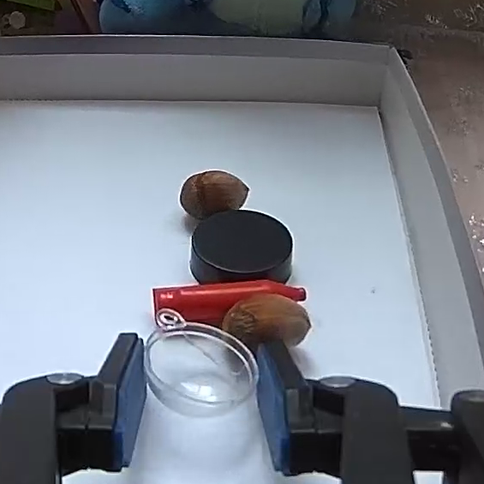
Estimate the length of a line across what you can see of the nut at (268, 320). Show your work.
Physical size: about 2.5 cm
Edge pixels: (220, 325), (308, 317)
Size in pixels = sqrt((308 - 220)^2 + (325 - 317)^2) = 88 px
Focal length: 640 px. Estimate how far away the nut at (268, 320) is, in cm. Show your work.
Distance = focal length * physical size / size in pixels = 640 * 2.5 / 88 = 18.2 cm
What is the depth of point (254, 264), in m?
0.200
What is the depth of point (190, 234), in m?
0.229
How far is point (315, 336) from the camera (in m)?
0.188
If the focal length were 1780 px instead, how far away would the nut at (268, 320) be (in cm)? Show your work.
Distance = focal length * physical size / size in pixels = 1780 * 2.5 / 88 = 50.6 cm
